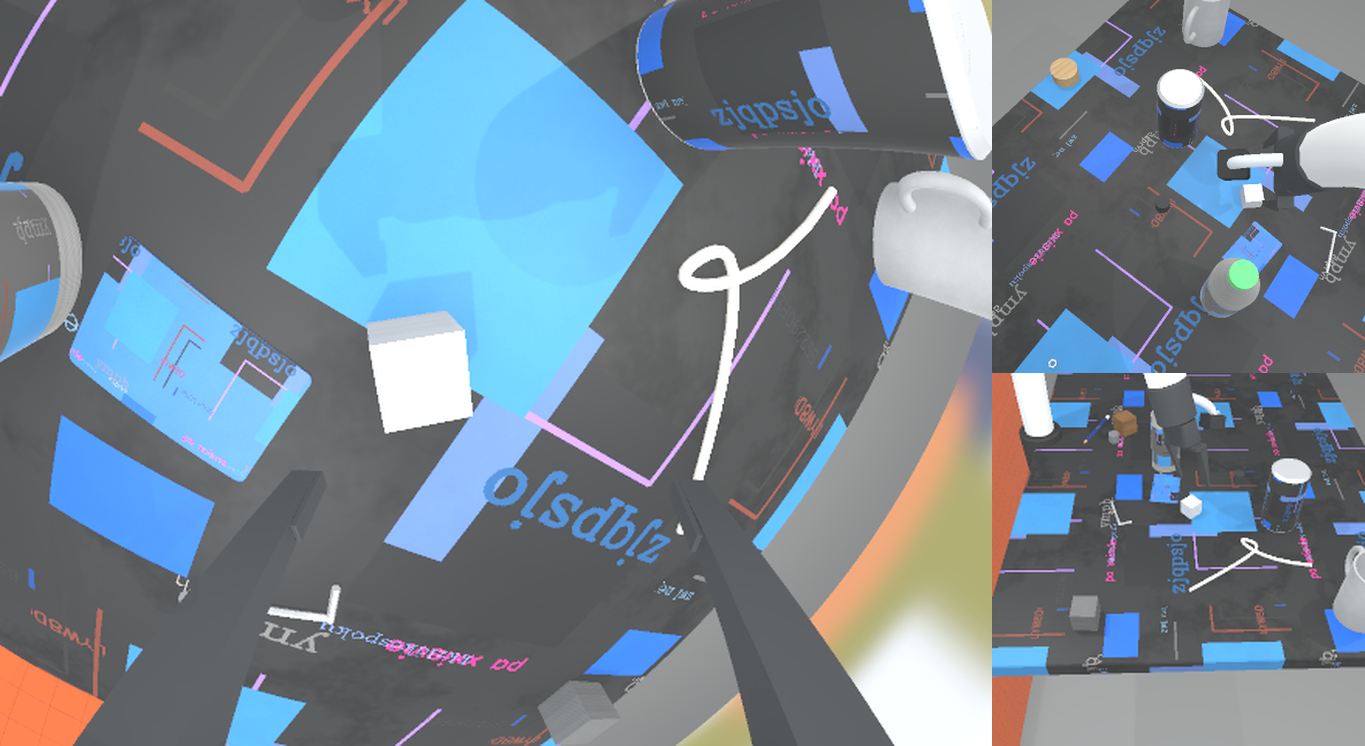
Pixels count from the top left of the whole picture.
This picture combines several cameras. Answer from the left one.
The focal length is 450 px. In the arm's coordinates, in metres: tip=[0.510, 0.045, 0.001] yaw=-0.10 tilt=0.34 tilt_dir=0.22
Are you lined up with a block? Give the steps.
Block: pixel (420, 370)
Spot straight below the gripper: (444, 389)
Offset right in the image ≈ -0.007 m
Offset up in the image ≈ 0.006 m
Image right, in the arm's axes = (cos(yaw), sin(yaw)) = (cos(-0.10), sin(-0.10)) = (0.995, -0.100)
Image up, in the arm's axes = (-sin(yaw), cos(yaw)) = (0.100, 0.995)
Move = offset right * image right + offset up * image up = -0.007 * (0.995, -0.100) + 0.006 * (0.100, 0.995) = (-0.006, 0.007) m
Goal = tip + move = (0.510, 0.045) + (-0.006, 0.007) = (0.504, 0.052) m
Length of the move = sqrt((-0.006)^2 + 0.007^2) = 0.009 m
Lined up (within 0.02 m)? 0.009 < 0.02, so yes
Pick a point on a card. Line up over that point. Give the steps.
Card: pixel (185, 362)
Spot straight below the gripper: (444, 389)
Offset right in the image ≈ -0.087 m
Offset up in the image ≈ 0.007 m
Image right, in the arm's axes = (cos(yaw), sin(yaw)) = (cos(-0.10), sin(-0.10)) = (0.995, -0.100)
Image up, in the arm's axes = (-sin(yaw), cos(yaw)) = (0.100, 0.995)
Move = offset right * image right + offset up * image up = -0.087 * (0.995, -0.100) + 0.007 * (0.100, 0.995) = (-0.086, 0.016) m
Goal = tip + move = (0.510, 0.045) + (-0.086, 0.016) = (0.424, 0.061) m
Length of the move = sqrt((-0.086)^2 + 0.016^2) = 0.087 m
Lined up already (within 0.02 m)? 0.087 >= 0.02, so no
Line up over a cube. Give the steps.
Cube: pixel (579, 712)
Spot straight below the gripper: (444, 389)
Offset right in the image ≈ 0.082 m
Offset up in the image ≈ -0.255 m
Image right, in the arm's axes = (cos(yaw), sin(yaw)) = (cos(-0.10), sin(-0.10)) = (0.995, -0.100)
Image up, in the arm's axes = (-sin(yaw), cos(yaw)) = (0.100, 0.995)
Move = offset right * image right + offset up * image up = 0.082 * (0.995, -0.100) + (-0.255) * (0.100, 0.995) = (0.056, -0.262) m
Goal = tip + move = (0.510, 0.045) + (0.056, -0.262) = (0.566, -0.217) m
Length of the move = sqrt(0.056^2 + (-0.262)^2) = 0.268 m
Lined up already (within 0.02 m)? 0.268 >= 0.02, so no
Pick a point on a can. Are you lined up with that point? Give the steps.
Can: pixel (822, 75)
Spot straight below the gripper: (444, 389)
Offset right in the image ≈ 0.085 m
Offset up in the image ≈ 0.097 m
Image right, in the arm's axes = (cos(yaw), sin(yaw)) = (cos(-0.10), sin(-0.10)) = (0.995, -0.100)
Image up, in the arm's axes = (-sin(yaw), cos(yaw)) = (0.100, 0.995)
Move = offset right * image right + offset up * image up = 0.085 * (0.995, -0.100) + 0.097 * (0.100, 0.995) = (0.094, 0.088) m
Goal = tip + move = (0.510, 0.045) + (0.094, 0.088) = (0.604, 0.133) m
Length of the move = sqrt(0.094^2 + 0.088^2) = 0.129 m
Lined up (within 0.02 m)? 0.129 >= 0.02, so no
